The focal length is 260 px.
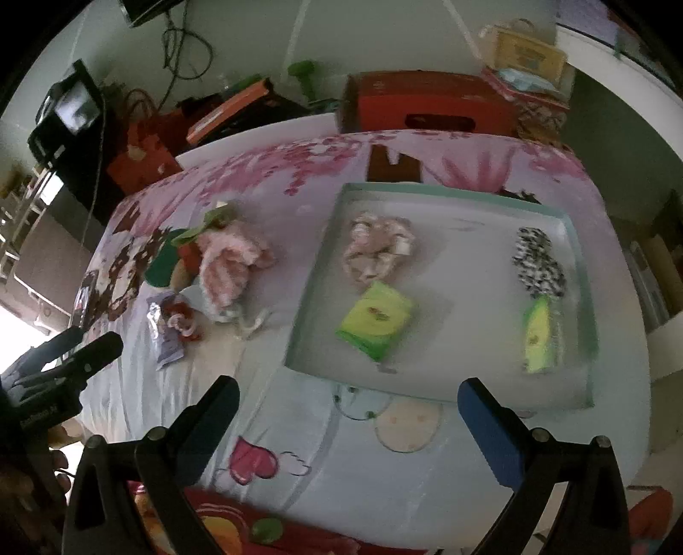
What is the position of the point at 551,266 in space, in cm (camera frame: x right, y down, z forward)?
(18.7, -3.2, 18.4)

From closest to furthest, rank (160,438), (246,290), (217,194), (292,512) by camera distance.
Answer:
(160,438), (292,512), (246,290), (217,194)

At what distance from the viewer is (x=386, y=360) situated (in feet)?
0.756

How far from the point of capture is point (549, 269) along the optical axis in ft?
0.602

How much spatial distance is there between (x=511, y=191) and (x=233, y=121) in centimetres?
53.5

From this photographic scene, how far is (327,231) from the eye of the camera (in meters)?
0.277

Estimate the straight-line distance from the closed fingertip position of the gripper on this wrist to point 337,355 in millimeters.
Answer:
112

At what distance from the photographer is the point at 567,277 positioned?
0.724 ft

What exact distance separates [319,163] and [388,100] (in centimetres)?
21.7

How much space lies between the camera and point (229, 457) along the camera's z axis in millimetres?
210

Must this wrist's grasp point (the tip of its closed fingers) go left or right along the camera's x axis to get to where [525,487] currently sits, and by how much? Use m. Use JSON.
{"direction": "right", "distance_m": 0.045}

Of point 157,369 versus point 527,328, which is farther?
point 157,369

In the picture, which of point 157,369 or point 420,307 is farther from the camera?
point 157,369

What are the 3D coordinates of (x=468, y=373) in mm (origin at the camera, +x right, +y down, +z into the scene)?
(108, 65, 210)

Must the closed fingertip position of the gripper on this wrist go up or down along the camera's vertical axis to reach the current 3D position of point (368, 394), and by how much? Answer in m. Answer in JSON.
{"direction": "down", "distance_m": 0.046}

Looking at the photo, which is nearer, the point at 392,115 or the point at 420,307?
the point at 420,307

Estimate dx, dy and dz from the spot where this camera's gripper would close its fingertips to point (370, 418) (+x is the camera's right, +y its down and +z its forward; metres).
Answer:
(0.020, 0.065, 0.082)

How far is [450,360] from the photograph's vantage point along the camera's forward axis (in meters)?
0.219

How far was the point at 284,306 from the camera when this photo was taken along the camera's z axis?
0.275 meters

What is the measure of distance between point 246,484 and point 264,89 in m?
0.590

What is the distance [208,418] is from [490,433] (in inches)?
3.92

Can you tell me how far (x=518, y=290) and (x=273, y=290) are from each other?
10.44 inches

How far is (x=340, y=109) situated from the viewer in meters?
0.420

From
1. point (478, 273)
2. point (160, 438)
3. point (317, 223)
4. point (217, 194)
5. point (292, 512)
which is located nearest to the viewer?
point (160, 438)

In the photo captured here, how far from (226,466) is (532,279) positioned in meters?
0.349

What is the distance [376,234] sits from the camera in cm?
25.7

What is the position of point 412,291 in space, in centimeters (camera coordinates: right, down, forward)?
(6.5, -0.9, 25.4)
